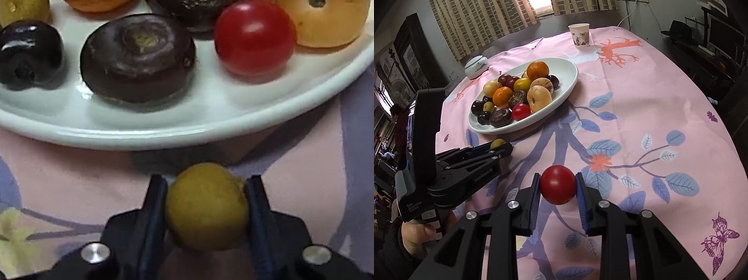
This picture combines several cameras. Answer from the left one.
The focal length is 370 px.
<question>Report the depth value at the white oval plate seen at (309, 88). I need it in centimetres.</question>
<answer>11.5 centimetres</answer>
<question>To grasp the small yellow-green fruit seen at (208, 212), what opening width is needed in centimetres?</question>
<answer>2.5 centimetres</answer>
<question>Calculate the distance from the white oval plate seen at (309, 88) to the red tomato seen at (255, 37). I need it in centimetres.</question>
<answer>3.0 centimetres</answer>
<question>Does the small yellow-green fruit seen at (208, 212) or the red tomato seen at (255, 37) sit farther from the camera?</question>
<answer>The red tomato</answer>
